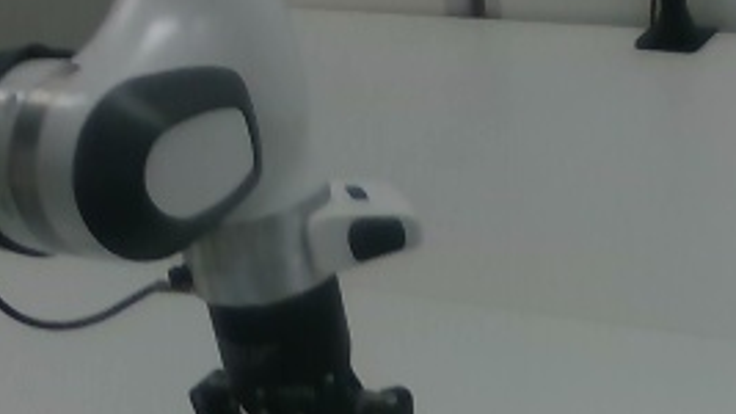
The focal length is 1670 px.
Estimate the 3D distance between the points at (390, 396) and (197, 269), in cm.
12.9
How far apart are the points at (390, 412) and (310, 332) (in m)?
0.063
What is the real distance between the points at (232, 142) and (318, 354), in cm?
15.0
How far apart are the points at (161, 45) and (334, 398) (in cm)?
22.9
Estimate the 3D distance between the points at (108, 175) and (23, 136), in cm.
5.1
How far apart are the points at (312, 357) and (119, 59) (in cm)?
20.4
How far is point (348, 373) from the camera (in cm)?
94.3
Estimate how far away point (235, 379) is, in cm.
93.3
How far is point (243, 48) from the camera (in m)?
0.835
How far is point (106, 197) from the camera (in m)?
0.779
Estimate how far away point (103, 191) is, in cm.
77.7
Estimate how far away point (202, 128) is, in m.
0.800
